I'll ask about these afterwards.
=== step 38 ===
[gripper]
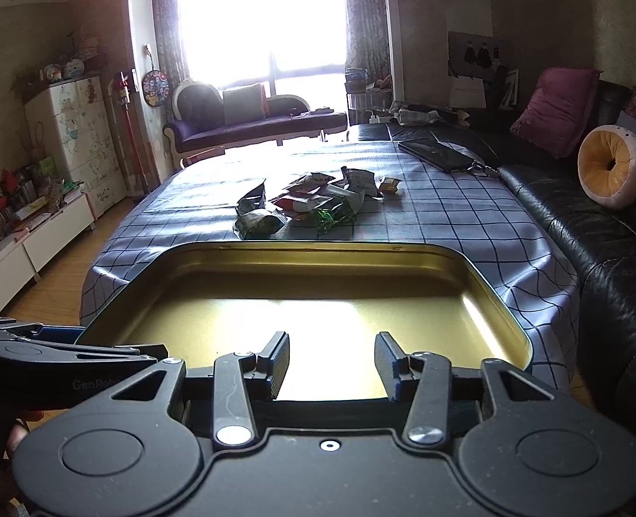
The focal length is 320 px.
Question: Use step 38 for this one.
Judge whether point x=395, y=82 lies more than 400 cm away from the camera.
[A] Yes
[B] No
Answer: B

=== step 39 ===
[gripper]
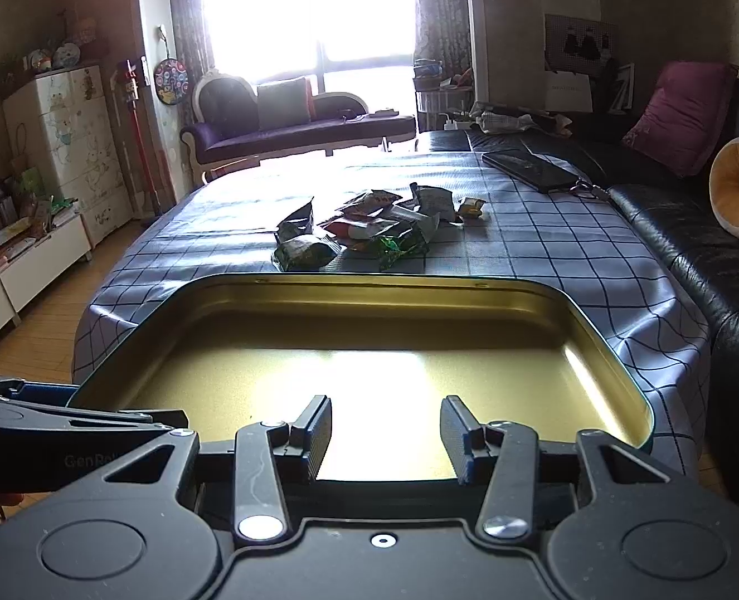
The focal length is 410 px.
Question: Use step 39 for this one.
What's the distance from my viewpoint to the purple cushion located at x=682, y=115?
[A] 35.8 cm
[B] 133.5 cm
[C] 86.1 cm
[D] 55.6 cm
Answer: B

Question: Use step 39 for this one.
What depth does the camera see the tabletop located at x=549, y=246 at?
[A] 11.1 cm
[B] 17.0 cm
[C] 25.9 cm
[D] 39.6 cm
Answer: D

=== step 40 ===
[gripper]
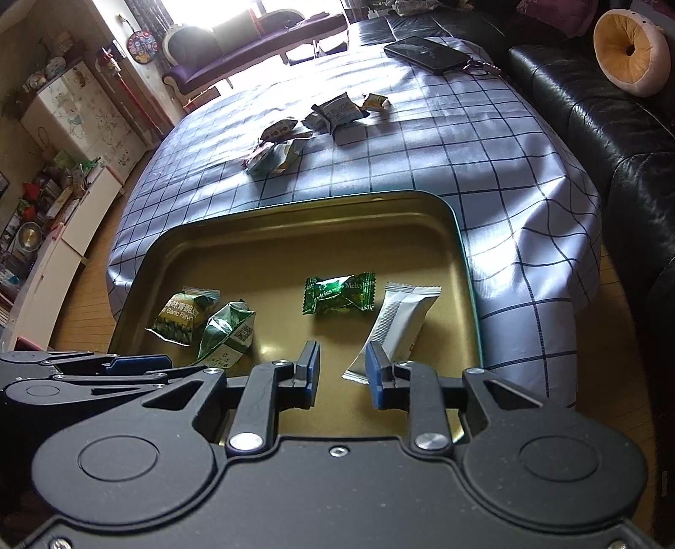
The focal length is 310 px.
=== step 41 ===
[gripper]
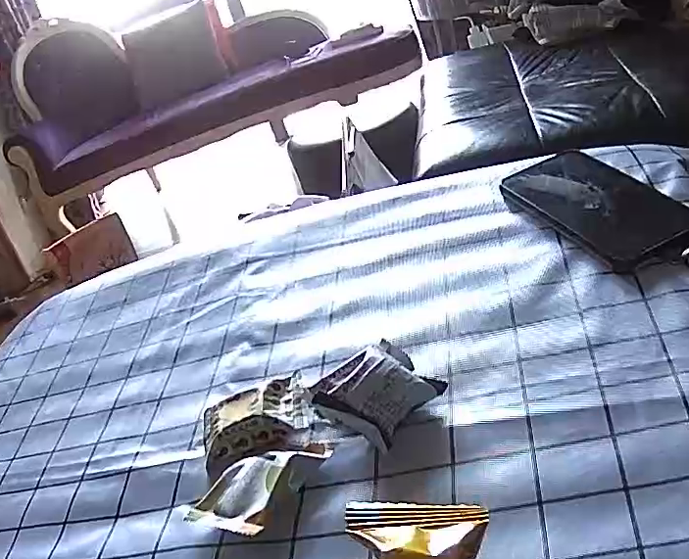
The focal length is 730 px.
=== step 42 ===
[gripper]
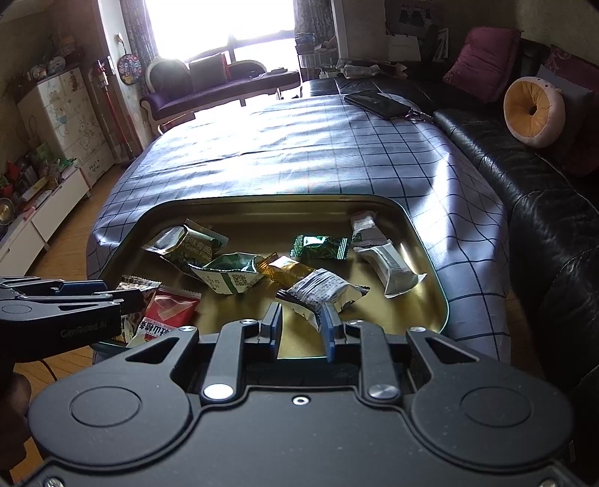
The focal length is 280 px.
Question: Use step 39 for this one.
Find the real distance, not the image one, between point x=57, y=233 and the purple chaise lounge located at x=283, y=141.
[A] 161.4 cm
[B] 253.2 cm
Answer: A

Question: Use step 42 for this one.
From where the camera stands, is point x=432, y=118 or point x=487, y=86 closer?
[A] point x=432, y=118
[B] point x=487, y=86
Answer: A

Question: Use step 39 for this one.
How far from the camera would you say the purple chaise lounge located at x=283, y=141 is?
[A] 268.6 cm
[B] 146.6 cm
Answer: A

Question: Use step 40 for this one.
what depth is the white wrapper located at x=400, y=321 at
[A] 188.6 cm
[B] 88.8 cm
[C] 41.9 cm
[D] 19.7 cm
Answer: D

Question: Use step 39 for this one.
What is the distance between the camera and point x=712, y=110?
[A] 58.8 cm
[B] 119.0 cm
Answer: B

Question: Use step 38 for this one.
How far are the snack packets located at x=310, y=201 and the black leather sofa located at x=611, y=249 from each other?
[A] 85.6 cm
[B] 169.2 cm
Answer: A

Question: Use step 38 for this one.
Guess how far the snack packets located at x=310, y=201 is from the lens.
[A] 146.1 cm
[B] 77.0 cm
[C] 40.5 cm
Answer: C

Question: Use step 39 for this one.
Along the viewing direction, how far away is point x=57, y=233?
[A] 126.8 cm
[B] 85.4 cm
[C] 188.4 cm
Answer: C

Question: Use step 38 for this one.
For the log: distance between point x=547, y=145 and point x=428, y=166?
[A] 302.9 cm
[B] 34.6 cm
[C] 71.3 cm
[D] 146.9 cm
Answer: D

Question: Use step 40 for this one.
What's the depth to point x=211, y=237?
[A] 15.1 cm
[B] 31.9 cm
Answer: B

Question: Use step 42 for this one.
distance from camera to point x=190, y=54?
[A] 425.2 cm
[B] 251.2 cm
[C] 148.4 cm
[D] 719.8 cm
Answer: B

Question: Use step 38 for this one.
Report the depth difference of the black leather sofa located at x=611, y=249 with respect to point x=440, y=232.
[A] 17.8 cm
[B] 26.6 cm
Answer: B

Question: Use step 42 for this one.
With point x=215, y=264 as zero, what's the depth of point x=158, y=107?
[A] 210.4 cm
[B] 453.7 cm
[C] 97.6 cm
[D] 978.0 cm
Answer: A

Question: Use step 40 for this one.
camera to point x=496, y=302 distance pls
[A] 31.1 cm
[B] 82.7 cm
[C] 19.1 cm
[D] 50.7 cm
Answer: C

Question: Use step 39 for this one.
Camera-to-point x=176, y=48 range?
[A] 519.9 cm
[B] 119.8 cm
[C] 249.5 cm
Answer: C

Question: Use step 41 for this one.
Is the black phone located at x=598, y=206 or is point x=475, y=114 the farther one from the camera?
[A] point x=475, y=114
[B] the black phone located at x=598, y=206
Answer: A

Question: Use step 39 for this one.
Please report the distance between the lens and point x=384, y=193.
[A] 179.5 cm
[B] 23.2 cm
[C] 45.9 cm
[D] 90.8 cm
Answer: C

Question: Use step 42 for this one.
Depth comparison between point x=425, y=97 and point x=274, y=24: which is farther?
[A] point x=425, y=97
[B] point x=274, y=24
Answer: B

